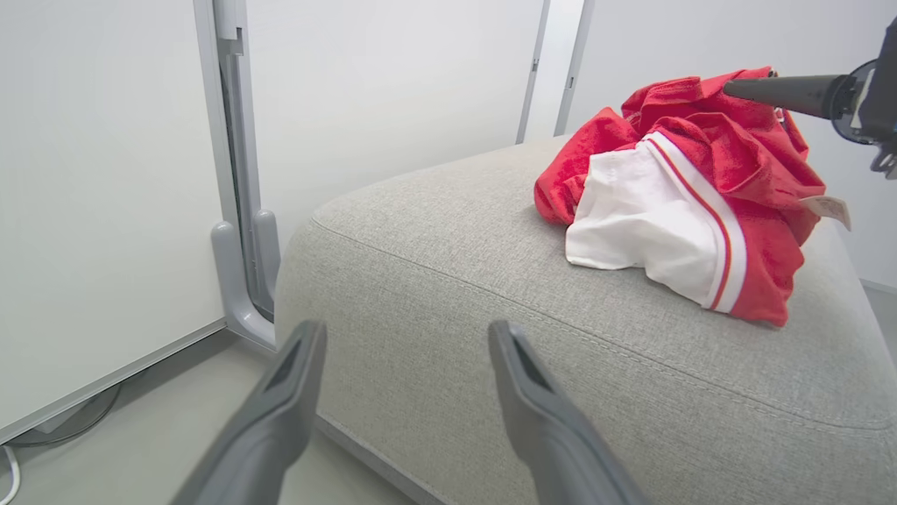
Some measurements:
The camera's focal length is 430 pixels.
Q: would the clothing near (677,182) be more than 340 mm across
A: no
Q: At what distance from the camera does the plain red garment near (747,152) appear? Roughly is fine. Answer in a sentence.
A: Seen from the camera, the plain red garment near (747,152) lies at a depth of 28 cm.
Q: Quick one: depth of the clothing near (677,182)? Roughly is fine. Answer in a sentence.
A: Measured from the camera, the clothing near (677,182) is 30 cm away.
